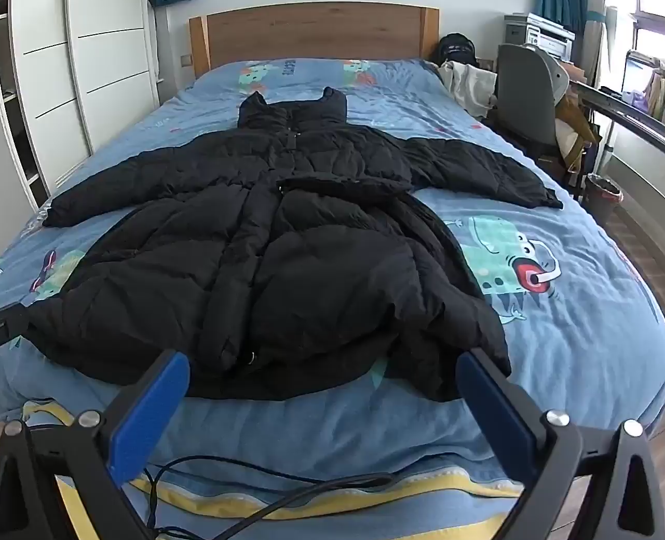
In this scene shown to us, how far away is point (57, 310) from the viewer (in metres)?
0.268

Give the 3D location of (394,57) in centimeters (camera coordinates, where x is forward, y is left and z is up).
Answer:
(161.1, -39.0, 129.6)

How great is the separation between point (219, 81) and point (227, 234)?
1468 millimetres

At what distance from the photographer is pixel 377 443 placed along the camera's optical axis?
26.7 cm

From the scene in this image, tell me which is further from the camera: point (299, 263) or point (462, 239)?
point (462, 239)

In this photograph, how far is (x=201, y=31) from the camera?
4.814 feet

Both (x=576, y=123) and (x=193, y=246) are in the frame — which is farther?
(x=576, y=123)

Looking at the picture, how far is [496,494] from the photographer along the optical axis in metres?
0.225

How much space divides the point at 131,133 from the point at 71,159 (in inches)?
15.46

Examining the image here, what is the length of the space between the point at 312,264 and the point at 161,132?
0.984 meters

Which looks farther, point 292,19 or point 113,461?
point 292,19

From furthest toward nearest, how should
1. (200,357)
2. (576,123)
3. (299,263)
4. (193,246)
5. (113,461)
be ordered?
1. (576,123)
2. (193,246)
3. (299,263)
4. (200,357)
5. (113,461)

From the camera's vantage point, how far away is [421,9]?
1381mm

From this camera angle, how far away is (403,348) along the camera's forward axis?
10.42 inches

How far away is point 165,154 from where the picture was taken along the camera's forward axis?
62.7cm

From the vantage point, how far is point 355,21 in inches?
57.97

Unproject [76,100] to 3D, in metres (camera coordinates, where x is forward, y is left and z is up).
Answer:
(0.944, 1.175, 0.766)

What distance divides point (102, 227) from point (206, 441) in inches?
18.43

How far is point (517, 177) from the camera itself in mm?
545

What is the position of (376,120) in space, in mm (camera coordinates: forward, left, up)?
(926, -141, 475)

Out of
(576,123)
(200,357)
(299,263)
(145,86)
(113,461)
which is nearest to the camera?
(113,461)

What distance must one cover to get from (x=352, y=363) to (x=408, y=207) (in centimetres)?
27.1

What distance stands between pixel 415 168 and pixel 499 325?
0.376 metres
